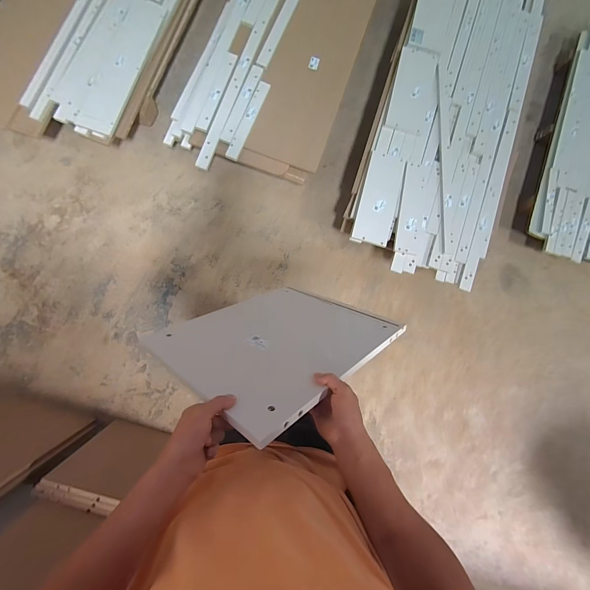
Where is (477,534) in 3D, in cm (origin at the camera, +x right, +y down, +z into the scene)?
(82.1, 108.1, 136.9)

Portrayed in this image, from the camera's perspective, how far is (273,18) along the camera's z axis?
1.392m

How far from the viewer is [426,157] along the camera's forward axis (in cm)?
135.9

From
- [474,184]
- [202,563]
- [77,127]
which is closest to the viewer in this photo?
[202,563]

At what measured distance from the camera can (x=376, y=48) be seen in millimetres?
1647

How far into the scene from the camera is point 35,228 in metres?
1.378

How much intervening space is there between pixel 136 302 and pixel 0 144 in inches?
37.43

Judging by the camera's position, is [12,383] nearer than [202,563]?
No

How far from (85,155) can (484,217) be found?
1.842 metres

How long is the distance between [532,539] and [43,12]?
341.4 cm

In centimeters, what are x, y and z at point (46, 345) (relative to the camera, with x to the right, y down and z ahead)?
(-111.4, 22.6, 136.4)

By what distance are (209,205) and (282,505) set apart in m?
1.354

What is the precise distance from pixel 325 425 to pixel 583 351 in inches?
69.88

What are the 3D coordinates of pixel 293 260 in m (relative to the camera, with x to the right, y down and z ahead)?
(-0.009, -0.165, 1.477)

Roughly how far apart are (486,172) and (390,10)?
1.146m

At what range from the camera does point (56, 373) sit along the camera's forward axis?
1373mm

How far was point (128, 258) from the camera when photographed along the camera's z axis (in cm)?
141.2

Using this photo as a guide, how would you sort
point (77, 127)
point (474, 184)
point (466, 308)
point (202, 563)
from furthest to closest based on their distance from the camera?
point (466, 308), point (474, 184), point (77, 127), point (202, 563)

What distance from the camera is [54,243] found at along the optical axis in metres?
1.392

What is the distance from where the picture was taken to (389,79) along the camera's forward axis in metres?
1.421

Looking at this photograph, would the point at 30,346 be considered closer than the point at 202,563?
No

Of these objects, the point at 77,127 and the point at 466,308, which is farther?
the point at 466,308

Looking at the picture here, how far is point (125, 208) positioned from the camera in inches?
56.28
